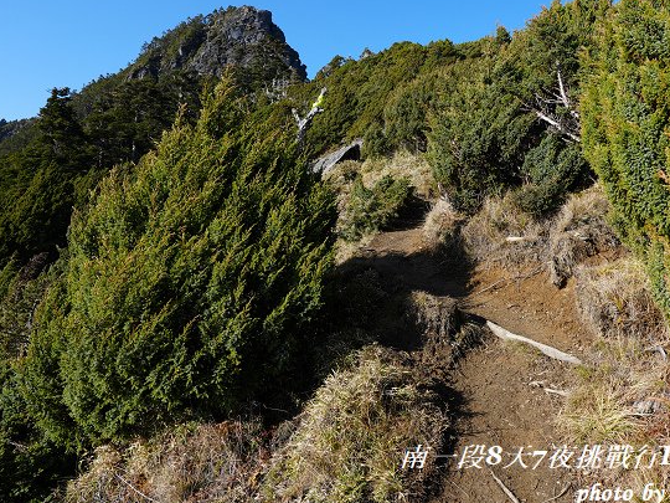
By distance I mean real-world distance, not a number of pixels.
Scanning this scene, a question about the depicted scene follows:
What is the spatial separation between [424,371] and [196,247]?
287 cm

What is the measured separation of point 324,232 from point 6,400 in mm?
3895

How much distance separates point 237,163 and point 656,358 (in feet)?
17.8

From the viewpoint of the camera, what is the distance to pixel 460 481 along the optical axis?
420cm

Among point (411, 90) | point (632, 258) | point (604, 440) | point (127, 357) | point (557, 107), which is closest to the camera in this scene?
point (604, 440)

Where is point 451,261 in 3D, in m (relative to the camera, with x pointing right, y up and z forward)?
(2.27, -0.18, 9.03)

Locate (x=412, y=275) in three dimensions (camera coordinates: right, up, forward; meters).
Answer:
(1.49, -0.43, 8.89)

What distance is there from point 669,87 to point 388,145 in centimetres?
1395

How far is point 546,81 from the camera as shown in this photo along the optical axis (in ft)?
28.6

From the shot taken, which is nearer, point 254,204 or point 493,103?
point 254,204

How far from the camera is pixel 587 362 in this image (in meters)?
5.04

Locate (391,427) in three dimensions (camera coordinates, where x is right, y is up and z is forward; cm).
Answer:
(56, -165, 459)

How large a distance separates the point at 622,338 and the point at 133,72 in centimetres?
9103

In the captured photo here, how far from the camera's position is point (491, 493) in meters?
4.05

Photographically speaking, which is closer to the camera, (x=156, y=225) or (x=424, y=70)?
(x=156, y=225)

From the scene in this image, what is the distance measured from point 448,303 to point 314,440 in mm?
2642

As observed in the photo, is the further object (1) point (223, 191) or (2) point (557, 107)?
(2) point (557, 107)

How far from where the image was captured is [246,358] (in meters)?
5.16

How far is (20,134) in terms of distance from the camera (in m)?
51.2

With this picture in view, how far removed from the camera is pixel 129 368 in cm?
488

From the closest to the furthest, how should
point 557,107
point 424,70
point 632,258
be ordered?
point 632,258, point 557,107, point 424,70

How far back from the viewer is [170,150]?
6253 millimetres

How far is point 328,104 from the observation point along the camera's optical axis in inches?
1148
